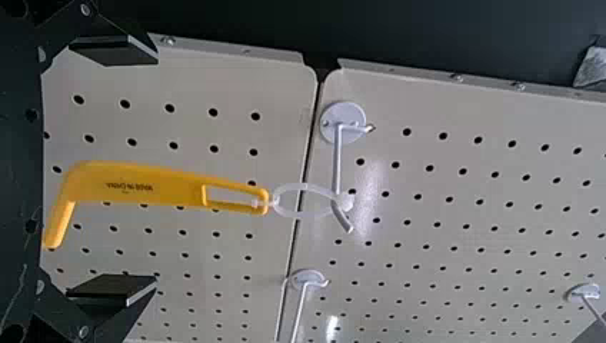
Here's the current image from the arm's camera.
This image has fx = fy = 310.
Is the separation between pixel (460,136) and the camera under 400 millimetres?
yes
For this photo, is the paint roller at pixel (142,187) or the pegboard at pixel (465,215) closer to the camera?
the paint roller
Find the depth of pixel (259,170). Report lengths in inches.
9.5 inches
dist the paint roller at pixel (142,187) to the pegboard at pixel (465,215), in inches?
10.3 inches
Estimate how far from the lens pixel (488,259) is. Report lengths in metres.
0.313 metres
